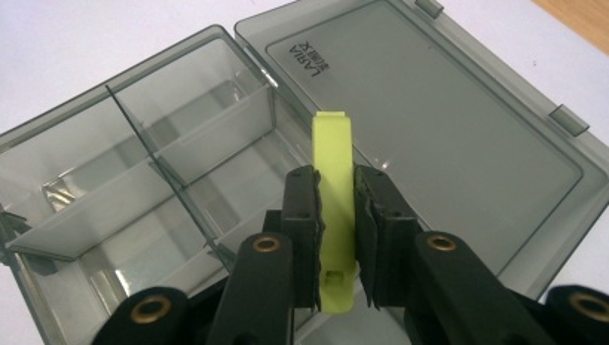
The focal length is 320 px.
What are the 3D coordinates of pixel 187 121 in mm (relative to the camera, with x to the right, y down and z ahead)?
(-70, -31, 194)

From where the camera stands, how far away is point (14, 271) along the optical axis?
4.84 inches

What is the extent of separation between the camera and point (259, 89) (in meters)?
0.154

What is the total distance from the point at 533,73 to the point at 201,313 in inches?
9.99

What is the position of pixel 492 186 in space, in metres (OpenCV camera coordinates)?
(0.106, 0.008, 0.181)

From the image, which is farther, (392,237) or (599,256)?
(599,256)

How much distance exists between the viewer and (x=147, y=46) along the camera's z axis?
0.217 metres

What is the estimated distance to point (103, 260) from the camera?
0.533 feet

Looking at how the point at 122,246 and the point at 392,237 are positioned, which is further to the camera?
the point at 122,246

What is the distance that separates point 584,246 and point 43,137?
0.936ft

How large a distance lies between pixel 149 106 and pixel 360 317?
0.516 feet

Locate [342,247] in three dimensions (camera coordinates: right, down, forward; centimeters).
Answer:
(1.0, 2.0, 8.8)

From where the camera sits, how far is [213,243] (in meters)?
0.128

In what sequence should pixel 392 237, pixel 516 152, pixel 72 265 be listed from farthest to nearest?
pixel 516 152
pixel 72 265
pixel 392 237

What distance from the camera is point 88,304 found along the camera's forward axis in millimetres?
156

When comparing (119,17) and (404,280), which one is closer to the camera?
(404,280)

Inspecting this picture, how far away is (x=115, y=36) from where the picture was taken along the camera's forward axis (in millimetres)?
219

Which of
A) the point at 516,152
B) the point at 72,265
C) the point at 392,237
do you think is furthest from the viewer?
the point at 516,152

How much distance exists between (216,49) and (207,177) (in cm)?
7.0

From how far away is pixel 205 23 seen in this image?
226 mm

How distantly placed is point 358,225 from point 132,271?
13.0 centimetres

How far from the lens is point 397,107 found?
197 mm

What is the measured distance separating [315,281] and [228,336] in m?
0.033
